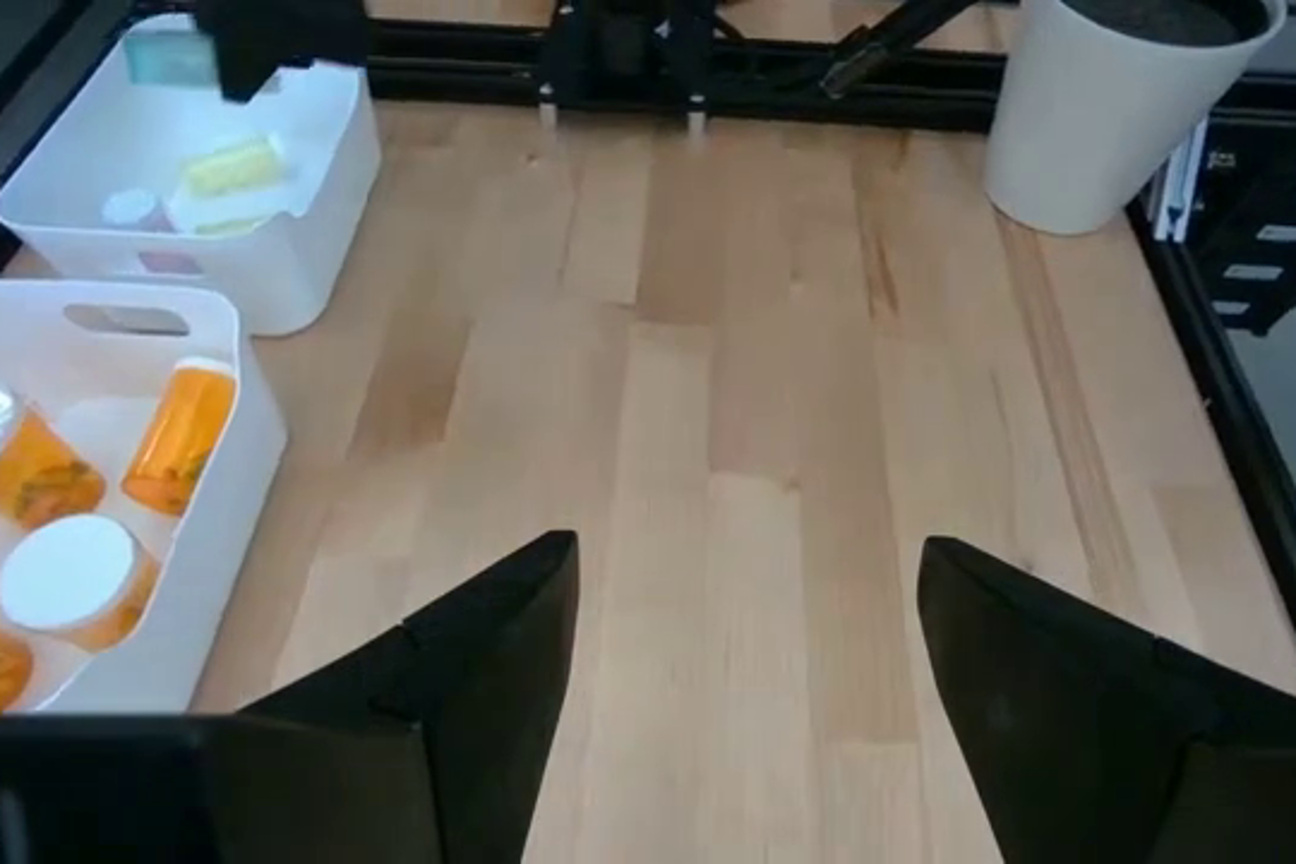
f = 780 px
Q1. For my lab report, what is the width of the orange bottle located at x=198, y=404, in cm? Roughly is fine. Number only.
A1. 3

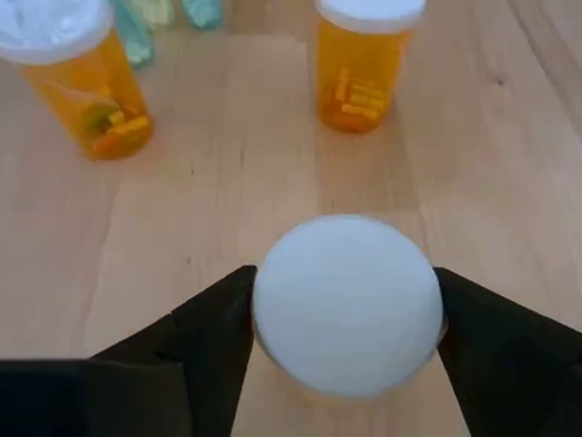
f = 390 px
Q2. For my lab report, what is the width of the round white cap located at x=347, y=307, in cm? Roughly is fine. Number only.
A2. 4

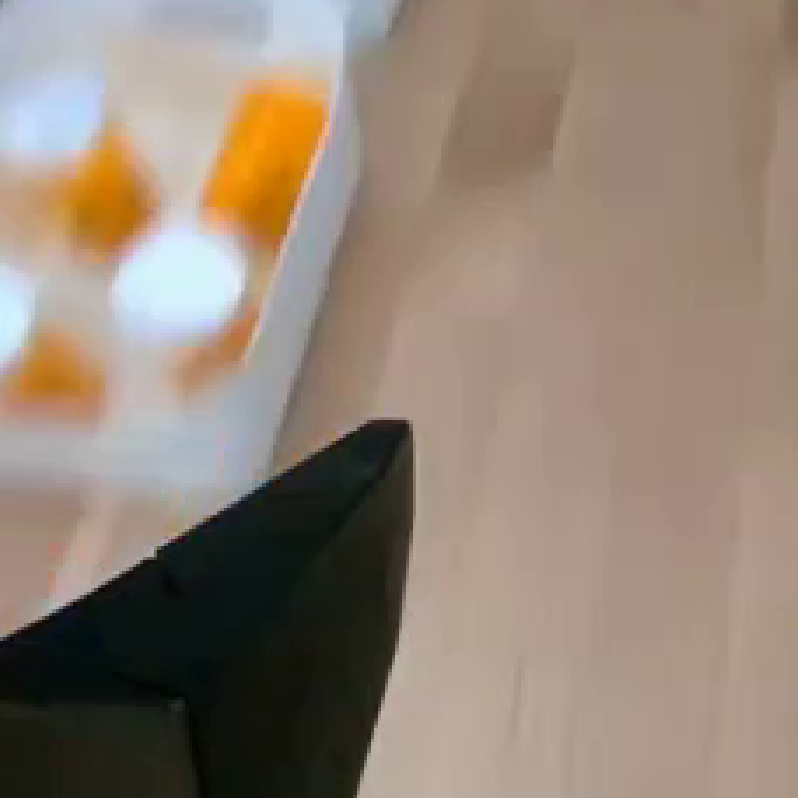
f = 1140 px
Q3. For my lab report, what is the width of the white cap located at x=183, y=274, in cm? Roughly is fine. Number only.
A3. 5

